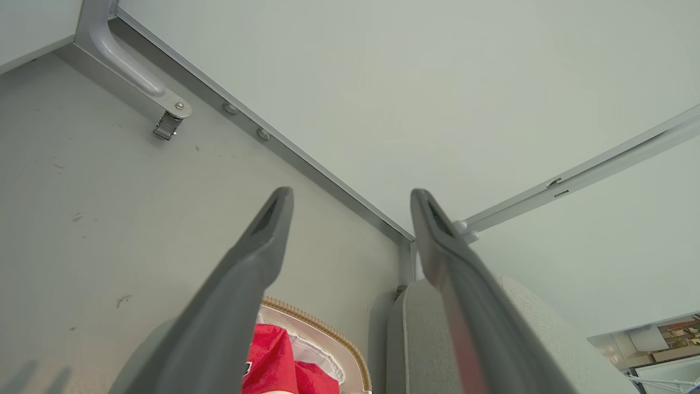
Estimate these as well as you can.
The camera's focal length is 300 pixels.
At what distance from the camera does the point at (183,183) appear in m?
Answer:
0.536 m
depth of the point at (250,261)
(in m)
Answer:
0.075 m
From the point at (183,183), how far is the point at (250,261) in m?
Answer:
0.544 m
